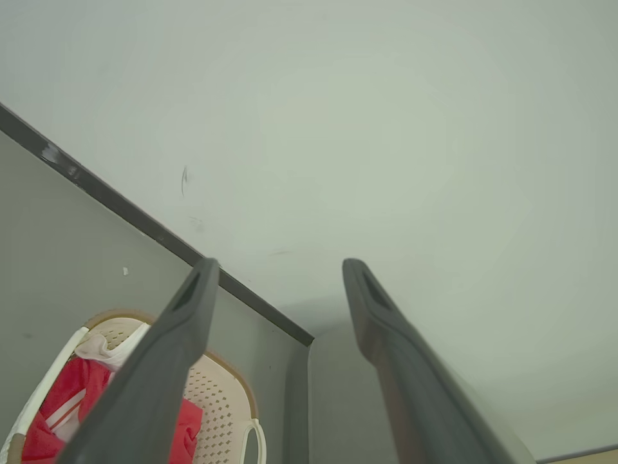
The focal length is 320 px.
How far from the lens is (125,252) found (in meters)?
0.58

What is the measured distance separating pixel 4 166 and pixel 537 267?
1051 mm

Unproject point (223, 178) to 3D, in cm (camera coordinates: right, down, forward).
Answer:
(-15.9, -10.0, 57.7)

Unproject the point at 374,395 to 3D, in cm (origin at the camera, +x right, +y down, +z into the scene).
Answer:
(11.6, 29.1, 57.2)

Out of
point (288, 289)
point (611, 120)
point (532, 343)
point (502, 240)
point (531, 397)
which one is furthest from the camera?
point (531, 397)

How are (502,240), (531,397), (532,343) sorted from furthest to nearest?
(531,397), (532,343), (502,240)

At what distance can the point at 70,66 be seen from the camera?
44.4 cm

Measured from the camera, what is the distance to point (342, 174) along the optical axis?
0.57 m

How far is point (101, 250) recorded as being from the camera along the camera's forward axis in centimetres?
54.1

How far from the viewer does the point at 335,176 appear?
1.890ft

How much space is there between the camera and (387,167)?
565 mm

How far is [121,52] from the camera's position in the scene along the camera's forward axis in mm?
436

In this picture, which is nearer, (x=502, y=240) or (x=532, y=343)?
(x=502, y=240)

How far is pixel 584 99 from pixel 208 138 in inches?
23.64

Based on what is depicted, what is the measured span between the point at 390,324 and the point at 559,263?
32.17 inches

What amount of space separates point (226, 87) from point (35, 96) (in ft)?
1.06

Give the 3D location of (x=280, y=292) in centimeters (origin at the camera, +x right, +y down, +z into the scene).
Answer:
(-7.1, 15.0, 78.5)

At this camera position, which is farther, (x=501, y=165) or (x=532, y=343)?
(x=532, y=343)

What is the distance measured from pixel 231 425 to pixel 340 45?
0.58 m

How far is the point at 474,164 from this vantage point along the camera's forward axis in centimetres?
56.2

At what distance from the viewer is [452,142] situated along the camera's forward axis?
535 millimetres

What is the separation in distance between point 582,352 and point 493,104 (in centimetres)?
87.5

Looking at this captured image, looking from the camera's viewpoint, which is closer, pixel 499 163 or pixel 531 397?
pixel 499 163
